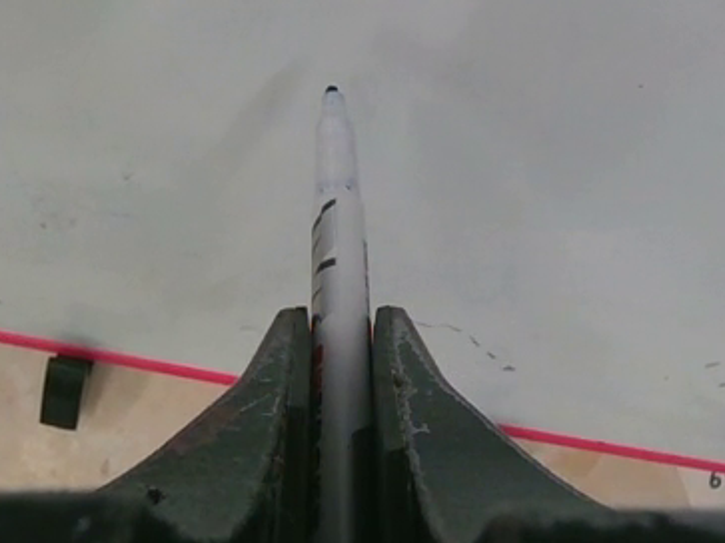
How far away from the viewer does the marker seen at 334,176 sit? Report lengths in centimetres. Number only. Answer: 16.6
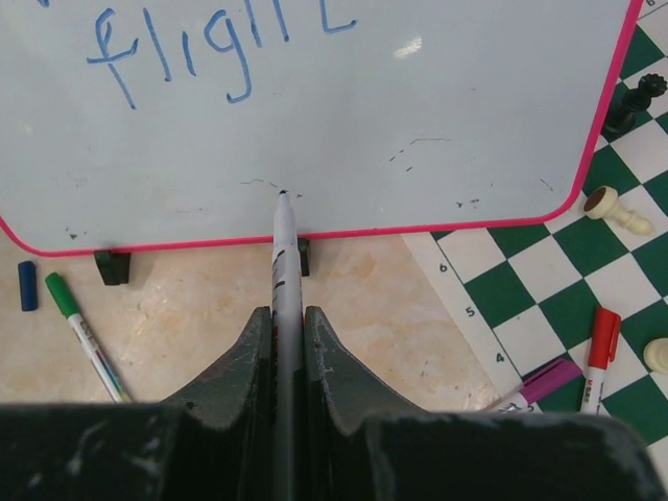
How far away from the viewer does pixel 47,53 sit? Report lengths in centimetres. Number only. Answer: 25.8
